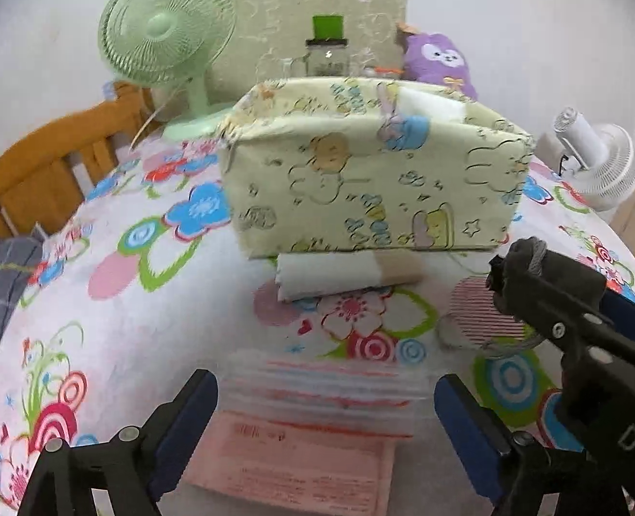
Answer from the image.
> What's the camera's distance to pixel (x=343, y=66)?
Approximately 44.0 cm
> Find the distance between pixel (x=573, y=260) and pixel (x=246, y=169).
Approximately 16.8 cm
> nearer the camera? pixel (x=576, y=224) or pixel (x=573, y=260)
Pixel (x=573, y=260)
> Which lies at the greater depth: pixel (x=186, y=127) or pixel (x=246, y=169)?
Pixel (x=186, y=127)
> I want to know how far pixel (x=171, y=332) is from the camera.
Approximately 16.7 cm
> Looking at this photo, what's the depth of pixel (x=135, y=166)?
Approximately 38.7 cm
